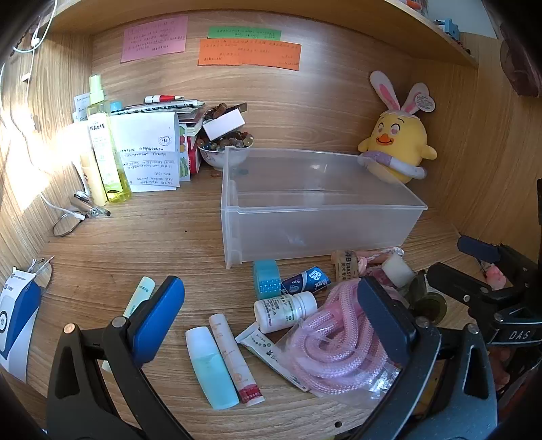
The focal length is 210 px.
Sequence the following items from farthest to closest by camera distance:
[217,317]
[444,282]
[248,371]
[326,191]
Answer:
[326,191] > [217,317] > [248,371] > [444,282]

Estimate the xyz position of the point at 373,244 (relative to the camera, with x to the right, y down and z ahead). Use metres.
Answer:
(0.132, 0.031, 0.249)

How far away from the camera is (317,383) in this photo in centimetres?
10.7

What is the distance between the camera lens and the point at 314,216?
0.194 meters

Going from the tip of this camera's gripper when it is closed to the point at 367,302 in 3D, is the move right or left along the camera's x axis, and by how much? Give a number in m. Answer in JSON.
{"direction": "right", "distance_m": 0.045}

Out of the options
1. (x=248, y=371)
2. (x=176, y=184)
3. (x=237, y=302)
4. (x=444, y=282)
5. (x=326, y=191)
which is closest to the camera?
(x=444, y=282)

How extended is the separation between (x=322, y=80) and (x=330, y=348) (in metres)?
0.477

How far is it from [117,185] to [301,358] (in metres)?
0.342

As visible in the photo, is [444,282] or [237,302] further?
[237,302]

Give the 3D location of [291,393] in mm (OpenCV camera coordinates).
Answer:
(15, 134, 121)

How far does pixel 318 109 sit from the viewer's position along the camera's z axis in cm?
41.9

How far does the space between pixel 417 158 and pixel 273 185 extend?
31.5 cm

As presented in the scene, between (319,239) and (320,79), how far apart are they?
36.8cm

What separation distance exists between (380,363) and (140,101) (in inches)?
21.24

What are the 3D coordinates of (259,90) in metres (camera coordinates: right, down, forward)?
(-0.025, -0.268, 0.375)

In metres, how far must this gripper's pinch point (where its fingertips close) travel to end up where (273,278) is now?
0.043

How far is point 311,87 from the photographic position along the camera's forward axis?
38.6 centimetres

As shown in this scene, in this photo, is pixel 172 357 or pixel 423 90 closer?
pixel 172 357

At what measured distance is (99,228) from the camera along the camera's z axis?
232mm

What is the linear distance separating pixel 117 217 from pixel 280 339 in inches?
11.24

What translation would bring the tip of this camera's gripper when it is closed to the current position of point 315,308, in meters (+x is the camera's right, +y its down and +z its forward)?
(0.037, 0.040, 0.032)

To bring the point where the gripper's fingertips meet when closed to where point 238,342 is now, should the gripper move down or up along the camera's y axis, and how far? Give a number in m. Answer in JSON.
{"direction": "down", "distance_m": 0.063}

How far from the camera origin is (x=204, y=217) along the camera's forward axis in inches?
11.04

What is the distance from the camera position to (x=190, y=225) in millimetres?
264

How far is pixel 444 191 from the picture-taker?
0.351m

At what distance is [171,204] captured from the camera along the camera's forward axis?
297mm

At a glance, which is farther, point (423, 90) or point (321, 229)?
point (423, 90)
